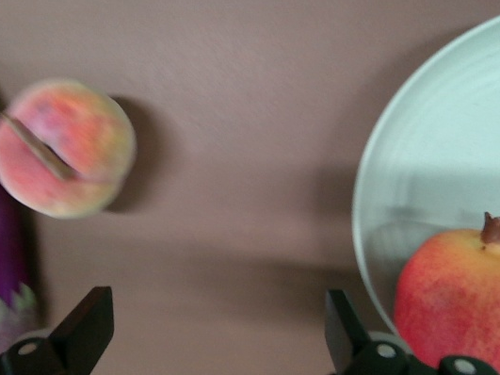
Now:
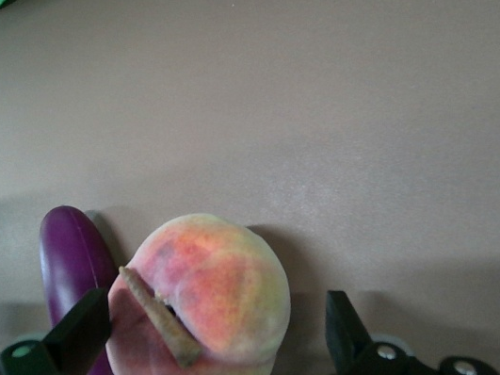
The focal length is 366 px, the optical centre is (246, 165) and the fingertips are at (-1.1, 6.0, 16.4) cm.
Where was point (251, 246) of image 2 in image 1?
[109, 109]
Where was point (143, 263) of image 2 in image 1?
[24, 114]
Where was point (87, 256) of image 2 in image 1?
out of view
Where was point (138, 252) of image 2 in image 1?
[18, 105]
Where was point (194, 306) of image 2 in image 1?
[67, 146]
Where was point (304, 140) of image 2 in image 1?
[159, 28]
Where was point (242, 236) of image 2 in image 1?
[103, 102]
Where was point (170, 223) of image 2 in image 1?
[46, 87]
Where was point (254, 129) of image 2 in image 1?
[120, 12]
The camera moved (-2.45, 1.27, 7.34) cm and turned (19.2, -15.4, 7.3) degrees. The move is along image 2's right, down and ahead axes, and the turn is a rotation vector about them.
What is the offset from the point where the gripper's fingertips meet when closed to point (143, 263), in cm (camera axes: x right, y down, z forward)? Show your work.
In image 1: (24, 114)
Lens distortion: small
Corrected for the turn = (24, 114) rotated by (-19.2, 15.4, -7.3) degrees = (143, 257)
Shift in y = 257 - 263 = -6 px, too small to triangulate
Depth ≈ 15.0 cm
Right of the camera = (x - centre x) · depth / focal length = (143 - 246) · 15.0 / 366 = -4.2 cm
Down from the camera = (y - centre y) · depth / focal length = (263 - 165) · 15.0 / 366 = 4.0 cm
From the fingertips = (right, down, depth) - fingertips = (-4.2, 4.0, 15.0) - (-1.1, 6.0, 16.4) = (-3.1, -2.0, -1.4) cm
If I closed now, would that point be between the fingertips? no
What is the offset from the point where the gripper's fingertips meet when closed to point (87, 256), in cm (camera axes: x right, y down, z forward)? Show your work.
In image 1: out of view, so can't triangulate
Depth ≈ 20.7 cm
Right of the camera = (x - centre x) · depth / focal length = (87 - 246) · 20.7 / 366 = -9.0 cm
Down from the camera = (y - centre y) · depth / focal length = (256 - 165) · 20.7 / 366 = 5.1 cm
From the fingertips = (right, down, depth) - fingertips = (-9.0, 5.1, 20.7) - (-1.1, 6.0, 16.4) = (-7.9, -0.9, 4.3) cm
If I closed now, would that point be between the fingertips? no
